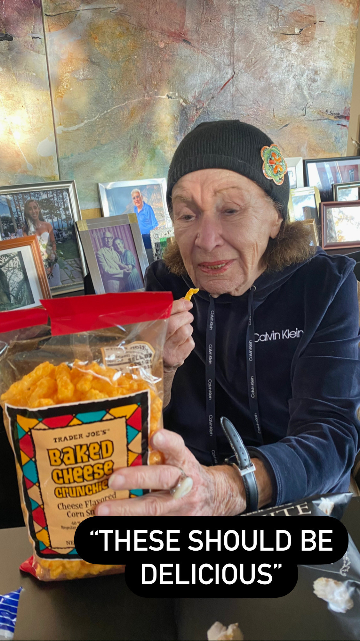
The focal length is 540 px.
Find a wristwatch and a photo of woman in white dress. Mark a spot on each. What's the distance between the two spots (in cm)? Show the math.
Wristwatch: pixel (241, 463), depth ≈ 60.3 cm
Photo of woman in white dress: pixel (43, 239), depth ≈ 118.7 cm
Gap in the image plane ≈ 49.8 cm
Depth gap = 118.7 - 60.3 = 58.4 cm
Total distance = √(gap in the image plane² + depth gap²) = √(49.8² + 58.4²) = 76.8 cm
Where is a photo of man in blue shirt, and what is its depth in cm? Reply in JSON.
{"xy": [143, 212], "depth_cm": 136.8}
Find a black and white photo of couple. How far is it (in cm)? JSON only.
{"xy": [116, 261], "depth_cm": 110.6}
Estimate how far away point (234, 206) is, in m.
0.768
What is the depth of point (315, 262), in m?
0.824
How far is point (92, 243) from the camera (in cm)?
108.5
